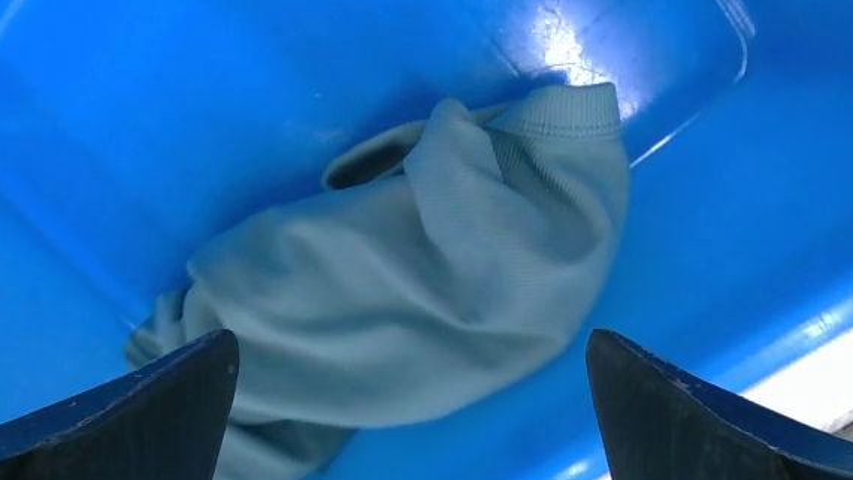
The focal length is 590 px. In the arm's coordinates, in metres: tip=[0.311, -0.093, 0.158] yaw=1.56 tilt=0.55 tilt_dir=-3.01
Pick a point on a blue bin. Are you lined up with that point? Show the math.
Blue bin: at (165, 56)
Going straight down, the gripper lands at: (429, 249)
Offset right in the image ≈ -0.125 m
Offset up in the image ≈ 0.067 m
Image right, in the arm's axes = (cos(yaw), sin(yaw)) = (cos(1.56), sin(1.56)) = (0.011, 1.000)
Image up, in the arm's axes = (-sin(yaw), cos(yaw)) = (-1.000, 0.011)
Move = offset right · image right + offset up · image up = -0.125 · (0.011, 1.000) + 0.067 · (-1.000, 0.011) = (-0.068, -0.124) m
New position = tip + move = (0.311, -0.093) + (-0.068, -0.124) = (0.243, -0.217) m
Distance to move = √((-0.068)² + (-0.124)²) = 0.141 m
Lined up (within 0.02 m)? 0.141 ≥ 0.02, so no
